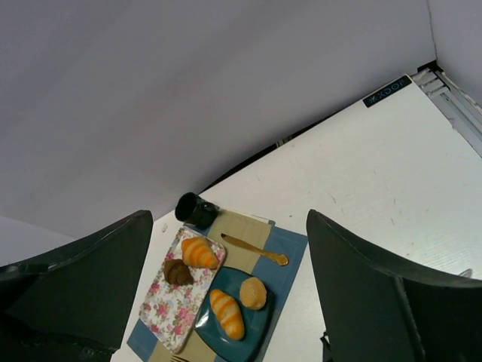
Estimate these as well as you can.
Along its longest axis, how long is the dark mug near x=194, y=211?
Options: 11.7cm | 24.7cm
11.7cm

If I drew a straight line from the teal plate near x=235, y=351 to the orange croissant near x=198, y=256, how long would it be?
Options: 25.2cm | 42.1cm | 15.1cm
25.2cm

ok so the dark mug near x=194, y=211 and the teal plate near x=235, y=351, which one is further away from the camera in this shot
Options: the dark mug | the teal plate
the dark mug

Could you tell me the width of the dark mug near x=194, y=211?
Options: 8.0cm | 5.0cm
8.0cm

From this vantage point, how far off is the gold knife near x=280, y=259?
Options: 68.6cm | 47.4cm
68.6cm

